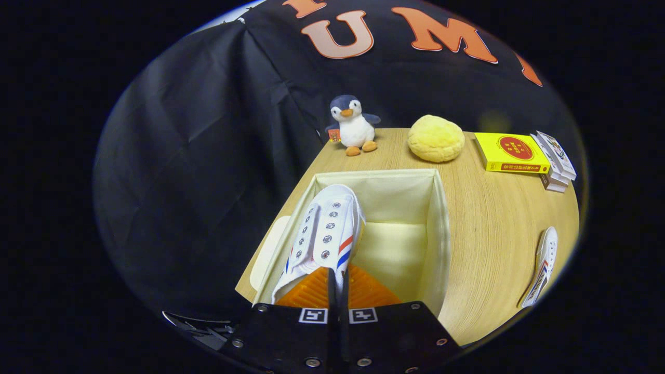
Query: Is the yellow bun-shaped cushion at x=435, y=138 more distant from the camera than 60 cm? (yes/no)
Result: No.
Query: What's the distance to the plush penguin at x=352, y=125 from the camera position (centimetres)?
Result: 49.6 cm.
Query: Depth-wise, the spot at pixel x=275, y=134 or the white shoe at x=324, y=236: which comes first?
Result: The white shoe at x=324, y=236.
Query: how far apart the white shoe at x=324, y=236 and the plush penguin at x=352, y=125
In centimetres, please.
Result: 45.3 cm.
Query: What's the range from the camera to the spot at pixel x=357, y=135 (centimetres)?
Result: 51.1 cm.
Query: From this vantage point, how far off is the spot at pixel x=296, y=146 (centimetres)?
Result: 92.4 cm.
